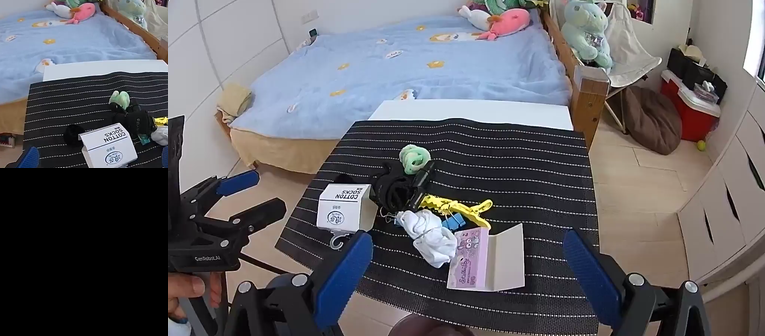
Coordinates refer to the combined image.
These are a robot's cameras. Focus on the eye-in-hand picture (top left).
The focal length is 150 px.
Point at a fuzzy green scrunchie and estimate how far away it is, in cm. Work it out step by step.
Location: (120, 98)
Edges: (111, 95), (130, 102)
Size in the image = √((130 - 111)² + (102 - 95)²) = 20 px
Physical size ≈ 3.9 cm
Distance from the camera = focal length × physical size / size in the image = 150 × 3.9 / 20 = 29.2 cm
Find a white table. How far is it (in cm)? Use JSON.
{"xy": [99, 66], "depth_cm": 40.8}
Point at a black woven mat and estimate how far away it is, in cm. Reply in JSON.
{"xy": [75, 97], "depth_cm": 31.6}
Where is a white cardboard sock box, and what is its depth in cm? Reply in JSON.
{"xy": [109, 148], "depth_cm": 19.4}
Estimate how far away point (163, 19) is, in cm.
133.0
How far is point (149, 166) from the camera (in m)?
0.217
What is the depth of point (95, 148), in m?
0.190
